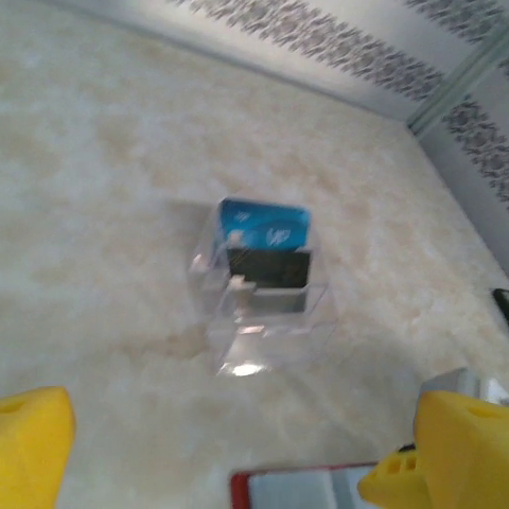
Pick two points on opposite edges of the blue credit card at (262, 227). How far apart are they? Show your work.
Real size ≈ 3.9 cm
Edge pixels: (260, 249), (266, 202)
Size in pixels = √((266 - 260)² + (249 - 202)²) = 47 px
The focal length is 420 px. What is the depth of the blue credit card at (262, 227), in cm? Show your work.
Depth = focal length × real size / size in pixels = 420 × 3.9 / 47 = 34.9 cm
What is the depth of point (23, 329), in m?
0.266
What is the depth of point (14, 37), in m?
0.417
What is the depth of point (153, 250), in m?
0.352
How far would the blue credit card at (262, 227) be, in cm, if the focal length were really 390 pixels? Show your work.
Depth = focal length × real size / size in pixels = 390 × 3.9 / 47 = 32.4 cm
